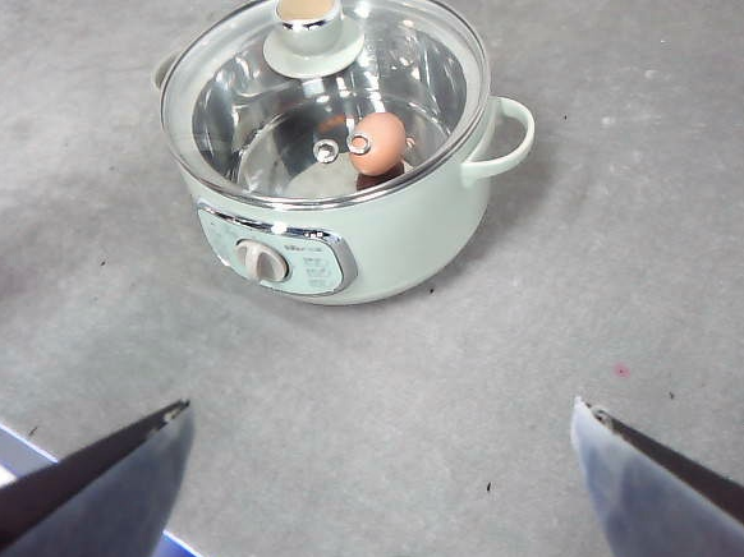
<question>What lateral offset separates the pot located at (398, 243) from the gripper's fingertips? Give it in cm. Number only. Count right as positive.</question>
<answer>0.3</answer>
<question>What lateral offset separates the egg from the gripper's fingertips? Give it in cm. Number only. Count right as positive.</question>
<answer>-1.3</answer>
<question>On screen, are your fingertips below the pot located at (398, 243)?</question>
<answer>yes</answer>
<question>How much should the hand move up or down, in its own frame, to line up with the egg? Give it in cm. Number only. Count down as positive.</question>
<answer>-2.9</answer>
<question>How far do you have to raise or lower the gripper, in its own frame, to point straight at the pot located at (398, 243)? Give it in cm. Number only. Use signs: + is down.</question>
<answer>3.3</answer>
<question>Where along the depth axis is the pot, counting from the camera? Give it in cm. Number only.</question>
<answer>40.2</answer>
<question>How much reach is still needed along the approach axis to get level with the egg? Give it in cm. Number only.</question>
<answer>32.6</answer>
